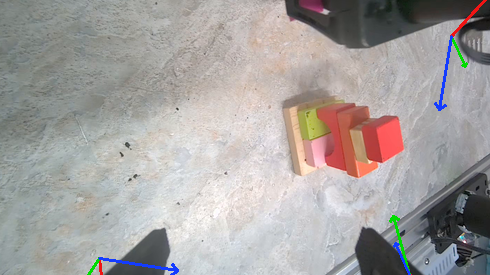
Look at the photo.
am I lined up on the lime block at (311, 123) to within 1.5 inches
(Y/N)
N
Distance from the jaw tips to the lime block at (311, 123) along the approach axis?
around 6.2 inches
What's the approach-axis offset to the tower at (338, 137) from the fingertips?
around 5.3 inches
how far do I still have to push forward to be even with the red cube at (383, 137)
around 4.0 inches
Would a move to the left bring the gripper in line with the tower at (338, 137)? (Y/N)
N
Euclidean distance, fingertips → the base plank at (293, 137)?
around 6.9 inches
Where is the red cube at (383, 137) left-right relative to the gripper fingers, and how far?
4.0 inches to the right
